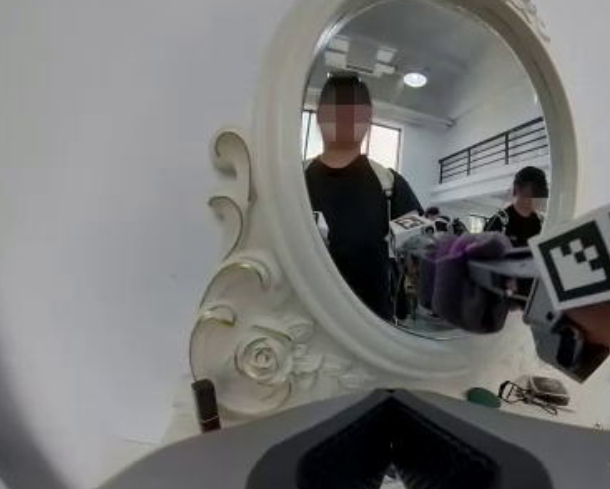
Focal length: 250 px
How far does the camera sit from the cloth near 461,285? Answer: 25.1 centimetres
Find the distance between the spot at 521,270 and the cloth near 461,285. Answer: 8.6 centimetres
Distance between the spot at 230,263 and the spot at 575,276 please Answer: 30.0 centimetres
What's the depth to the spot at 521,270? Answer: 17.1 centimetres
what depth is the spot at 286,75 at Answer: 24.6 centimetres
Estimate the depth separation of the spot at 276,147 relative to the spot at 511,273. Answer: 7.2 centimetres
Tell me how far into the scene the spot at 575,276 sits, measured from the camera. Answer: 10.5 centimetres
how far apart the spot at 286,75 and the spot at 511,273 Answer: 30.0 centimetres
